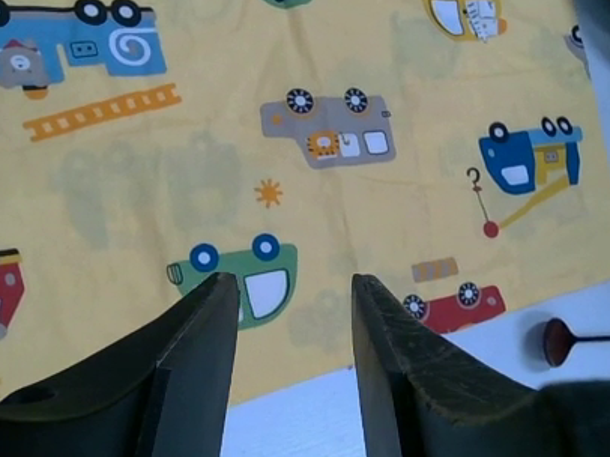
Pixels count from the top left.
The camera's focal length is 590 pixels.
<question>For alignment with the spoon at pixel (558, 338), what lateral step should the arm take?</question>
<answer>20.4 centimetres to the right</answer>
<question>Determine the axial distance between the fingertips and the spoon at pixel (558, 338).</question>
<answer>14.2 centimetres</answer>
